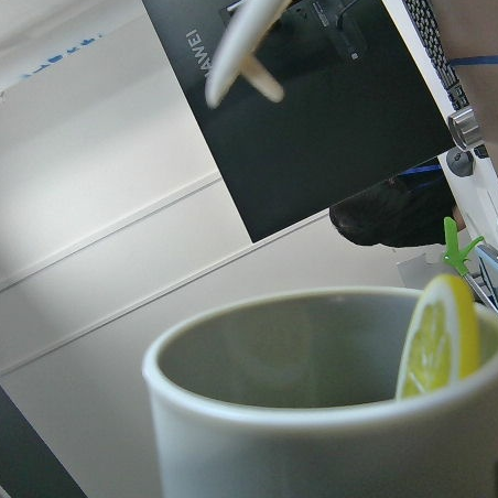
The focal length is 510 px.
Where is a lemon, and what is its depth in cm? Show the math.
Pixel: (441, 338)
Edges: (406, 334), (481, 345)
Size in pixels = √((481 - 406)² + (345 - 334)²) = 76 px
Real size ≈ 1.9 cm
Distance from the camera = focal length × real size / size in pixels = 510 × 1.9 / 76 = 12.8 cm
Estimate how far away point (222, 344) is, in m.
0.140
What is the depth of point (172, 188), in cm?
258.5
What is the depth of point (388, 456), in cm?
9.0
